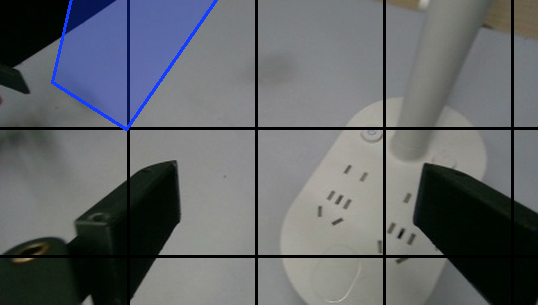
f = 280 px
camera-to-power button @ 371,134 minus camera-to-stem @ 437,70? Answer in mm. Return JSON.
{"answer_mm": 83}

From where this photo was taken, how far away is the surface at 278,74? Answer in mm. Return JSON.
{"answer_mm": 314}

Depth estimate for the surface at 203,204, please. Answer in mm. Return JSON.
{"answer_mm": 251}

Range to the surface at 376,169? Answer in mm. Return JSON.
{"answer_mm": 197}

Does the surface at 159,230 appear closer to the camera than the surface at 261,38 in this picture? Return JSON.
{"answer": true}

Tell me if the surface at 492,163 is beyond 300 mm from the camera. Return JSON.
{"answer": false}

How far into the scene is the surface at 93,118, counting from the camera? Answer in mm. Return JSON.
{"answer_mm": 355}

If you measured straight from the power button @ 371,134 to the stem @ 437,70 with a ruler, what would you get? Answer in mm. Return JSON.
{"answer_mm": 86}

